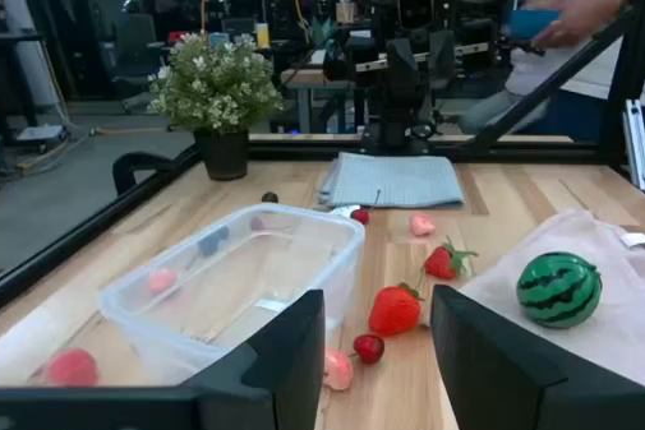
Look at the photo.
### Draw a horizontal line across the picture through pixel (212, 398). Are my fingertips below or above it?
above

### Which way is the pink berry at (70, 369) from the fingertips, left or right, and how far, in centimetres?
left by 20 centimetres

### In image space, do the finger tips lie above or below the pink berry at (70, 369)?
above

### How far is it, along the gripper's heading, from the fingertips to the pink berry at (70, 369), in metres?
0.14 metres

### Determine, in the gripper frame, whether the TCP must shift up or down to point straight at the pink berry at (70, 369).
down

